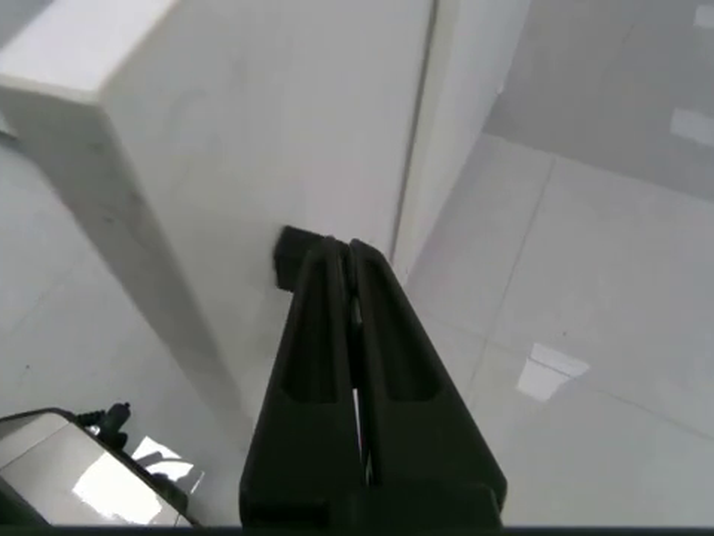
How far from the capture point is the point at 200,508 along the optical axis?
72.1 centimetres

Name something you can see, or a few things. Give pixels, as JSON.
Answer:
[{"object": "smooth white cabinet door", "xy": [222, 134]}]

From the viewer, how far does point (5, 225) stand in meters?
0.987

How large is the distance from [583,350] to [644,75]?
1.670ft

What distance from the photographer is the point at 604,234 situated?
3.162 ft

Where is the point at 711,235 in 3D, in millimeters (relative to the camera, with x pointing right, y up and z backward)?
(646, 59, -959)

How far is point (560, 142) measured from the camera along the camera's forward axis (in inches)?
42.84

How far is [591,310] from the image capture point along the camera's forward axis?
881 millimetres

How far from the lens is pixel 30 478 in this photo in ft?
1.684

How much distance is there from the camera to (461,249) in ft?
3.114

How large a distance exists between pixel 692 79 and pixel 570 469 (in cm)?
69.6

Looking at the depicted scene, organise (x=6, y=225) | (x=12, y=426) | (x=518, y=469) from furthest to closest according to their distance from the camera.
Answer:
(x=6, y=225), (x=518, y=469), (x=12, y=426)

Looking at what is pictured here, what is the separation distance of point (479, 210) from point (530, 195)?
0.109 m

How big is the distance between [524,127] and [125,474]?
0.989 m

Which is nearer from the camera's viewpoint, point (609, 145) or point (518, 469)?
point (518, 469)

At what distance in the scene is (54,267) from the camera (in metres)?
0.934

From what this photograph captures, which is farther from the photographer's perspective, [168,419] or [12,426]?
[168,419]

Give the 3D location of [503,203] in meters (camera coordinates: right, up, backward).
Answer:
(0.290, 0.128, -1.007)
